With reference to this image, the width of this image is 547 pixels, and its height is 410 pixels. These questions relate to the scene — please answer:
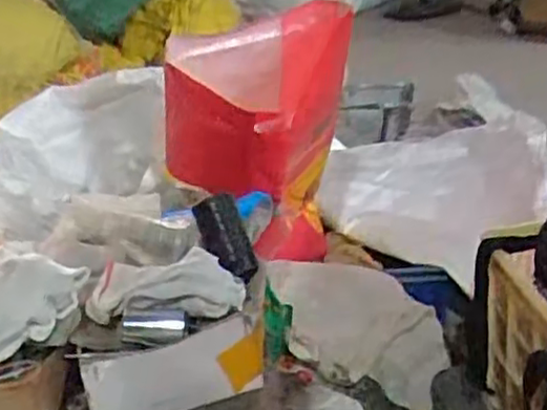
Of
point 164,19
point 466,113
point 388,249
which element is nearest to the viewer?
point 388,249

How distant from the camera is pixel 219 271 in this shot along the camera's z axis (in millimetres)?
521

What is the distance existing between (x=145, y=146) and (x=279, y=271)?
324 millimetres

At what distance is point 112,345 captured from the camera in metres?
0.475

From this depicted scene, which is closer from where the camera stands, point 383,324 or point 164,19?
point 383,324

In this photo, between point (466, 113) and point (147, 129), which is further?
point (466, 113)

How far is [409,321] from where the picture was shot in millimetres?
1176

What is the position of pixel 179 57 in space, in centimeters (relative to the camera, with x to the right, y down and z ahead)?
(-13.0, -20.3, 100.2)

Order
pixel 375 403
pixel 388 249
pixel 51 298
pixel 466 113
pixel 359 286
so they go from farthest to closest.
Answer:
pixel 466 113, pixel 388 249, pixel 359 286, pixel 375 403, pixel 51 298

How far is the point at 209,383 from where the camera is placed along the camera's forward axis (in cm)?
49.6

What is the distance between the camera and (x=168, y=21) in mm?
2337

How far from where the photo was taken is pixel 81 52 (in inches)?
91.03

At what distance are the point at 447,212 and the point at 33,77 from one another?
1.319 meters

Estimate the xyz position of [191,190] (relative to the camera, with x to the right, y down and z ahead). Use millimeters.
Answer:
(-114, -20, 1011)

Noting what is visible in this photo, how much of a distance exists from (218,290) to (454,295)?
0.800 metres

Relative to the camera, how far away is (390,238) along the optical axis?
138.1 cm

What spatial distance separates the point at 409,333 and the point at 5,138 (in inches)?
28.40

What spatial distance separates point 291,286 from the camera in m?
1.115

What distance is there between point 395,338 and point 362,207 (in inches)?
13.07

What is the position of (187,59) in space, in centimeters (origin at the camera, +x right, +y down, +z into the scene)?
(-12.0, -20.2, 101.1)

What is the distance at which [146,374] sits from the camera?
476mm

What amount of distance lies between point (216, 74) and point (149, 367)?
703mm
